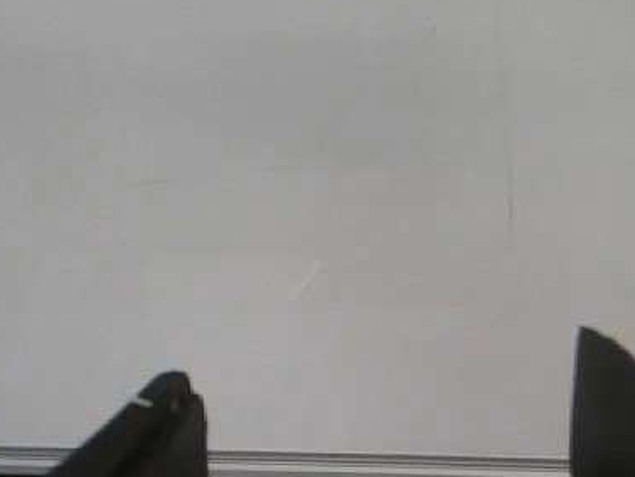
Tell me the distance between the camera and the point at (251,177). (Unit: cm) 38.5
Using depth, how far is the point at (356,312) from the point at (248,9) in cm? 15.4
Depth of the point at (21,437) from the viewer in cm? 46.3
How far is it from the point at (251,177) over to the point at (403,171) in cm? 7.0
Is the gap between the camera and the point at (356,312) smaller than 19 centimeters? No
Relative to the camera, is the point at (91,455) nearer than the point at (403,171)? Yes
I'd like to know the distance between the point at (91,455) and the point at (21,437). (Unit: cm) 40.4
